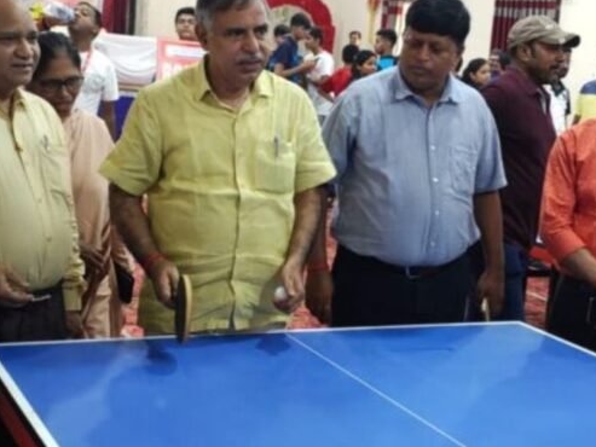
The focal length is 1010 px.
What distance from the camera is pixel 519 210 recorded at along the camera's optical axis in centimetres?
414

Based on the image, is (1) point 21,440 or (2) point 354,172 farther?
(2) point 354,172

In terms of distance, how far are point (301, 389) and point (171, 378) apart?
0.32 m

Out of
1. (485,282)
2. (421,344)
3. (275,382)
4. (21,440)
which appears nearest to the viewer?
(21,440)

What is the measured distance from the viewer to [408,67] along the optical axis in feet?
10.7

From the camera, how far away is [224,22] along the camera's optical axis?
282cm

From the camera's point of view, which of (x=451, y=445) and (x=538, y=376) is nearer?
(x=451, y=445)

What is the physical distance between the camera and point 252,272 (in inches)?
114

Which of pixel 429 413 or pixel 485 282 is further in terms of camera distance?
pixel 485 282

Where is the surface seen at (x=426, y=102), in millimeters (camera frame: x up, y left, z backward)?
(399, -421, -3307)

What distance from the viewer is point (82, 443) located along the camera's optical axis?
6.51ft

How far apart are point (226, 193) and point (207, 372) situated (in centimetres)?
56

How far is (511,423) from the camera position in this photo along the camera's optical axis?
90.7 inches

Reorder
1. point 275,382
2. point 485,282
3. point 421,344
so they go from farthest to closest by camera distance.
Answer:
point 485,282 → point 421,344 → point 275,382

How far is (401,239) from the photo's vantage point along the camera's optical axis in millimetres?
3239

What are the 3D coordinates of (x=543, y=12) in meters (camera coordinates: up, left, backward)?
(2.59, -3.01, -12.34)

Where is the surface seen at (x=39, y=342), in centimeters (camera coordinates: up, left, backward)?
(-31, 68, -265)

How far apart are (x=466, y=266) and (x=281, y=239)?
2.62ft

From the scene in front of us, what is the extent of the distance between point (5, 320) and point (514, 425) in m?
1.39

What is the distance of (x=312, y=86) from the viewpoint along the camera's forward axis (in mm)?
10389

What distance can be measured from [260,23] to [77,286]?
97 centimetres

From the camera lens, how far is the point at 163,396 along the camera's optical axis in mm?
2304

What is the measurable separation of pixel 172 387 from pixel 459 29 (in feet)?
5.06
